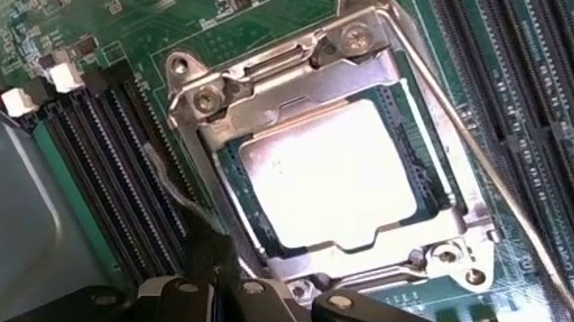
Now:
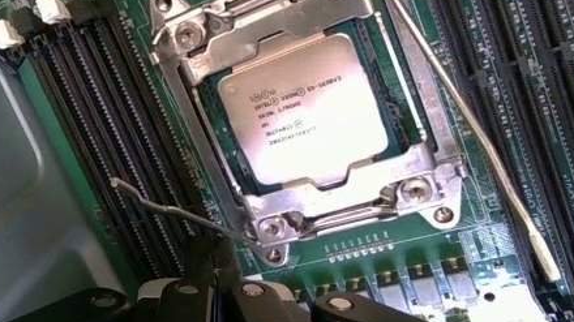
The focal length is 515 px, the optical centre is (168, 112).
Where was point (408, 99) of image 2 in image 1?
[436, 163]
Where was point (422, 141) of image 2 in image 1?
[451, 205]
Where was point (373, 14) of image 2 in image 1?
[398, 81]
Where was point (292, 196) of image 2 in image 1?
[318, 258]
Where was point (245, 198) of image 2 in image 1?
[270, 260]
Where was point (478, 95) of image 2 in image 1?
[509, 159]
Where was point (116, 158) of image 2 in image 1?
[135, 219]
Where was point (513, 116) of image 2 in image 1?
[546, 179]
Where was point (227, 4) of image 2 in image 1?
[246, 70]
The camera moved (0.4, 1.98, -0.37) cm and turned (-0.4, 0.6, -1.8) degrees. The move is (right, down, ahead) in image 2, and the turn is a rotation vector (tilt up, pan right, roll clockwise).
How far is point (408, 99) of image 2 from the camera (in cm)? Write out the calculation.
In image 1: (436, 163)
Lens distortion: small
Without the rotation = (436, 163) rotated by (0.4, -0.6, 1.8) degrees = (427, 167)
Parallax in y = 167 - 99 = 68 px
Pixels from centre = 167 - 112 = 55 px
Depth = (focal length * move down - pixels from centre * move ahead) / parallax = (515 * 1.98 - 55 * (-0.37)) / 68 = (1019.7 - (-20.35)) / 68 = 1040.05 / 68 = 15.3 cm
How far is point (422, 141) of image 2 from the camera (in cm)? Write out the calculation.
In image 1: (451, 205)
Lens distortion: small
Without the rotation = (451, 205) rotated by (0.4, -0.6, 1.8) degrees = (441, 209)
Parallax in y = 209 - 141 = 68 px
Pixels from centre = 209 - 112 = 97 px
Depth = (focal length * move down - pixels from centre * move ahead) / parallax = (515 * 1.98 - 97 * (-0.37)) / 68 = (1019.7 - (-35.89)) / 68 = 1055.59 / 68 = 15.5 cm
